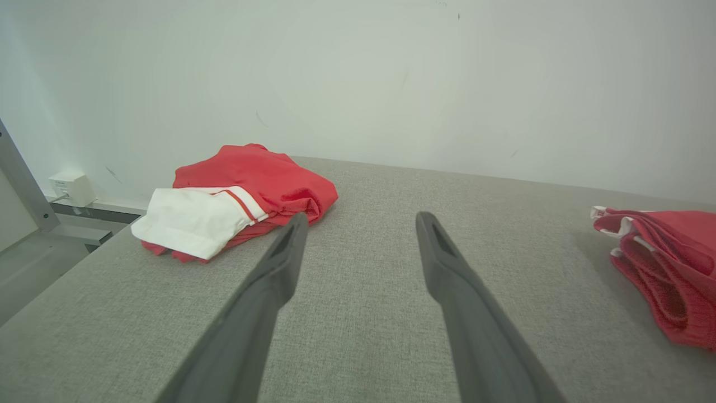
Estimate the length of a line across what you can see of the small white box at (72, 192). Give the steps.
Actual span: about 11.0 cm
Opposite edges: (68, 170), (75, 207)
Span in the image = sqrt((75 - 68)^2 + (207 - 170)^2) = 38 px
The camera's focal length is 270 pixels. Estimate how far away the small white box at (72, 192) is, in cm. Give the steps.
Distance from the camera = focal length * actual span / span in the image = 270 * 11.0 / 38 = 78.2 cm
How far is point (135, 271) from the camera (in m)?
0.247
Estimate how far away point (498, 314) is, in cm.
6.4
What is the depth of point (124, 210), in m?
0.788
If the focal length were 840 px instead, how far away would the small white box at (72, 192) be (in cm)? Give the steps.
Distance from the camera = focal length * actual span / span in the image = 840 * 11.0 / 38 = 243.2 cm
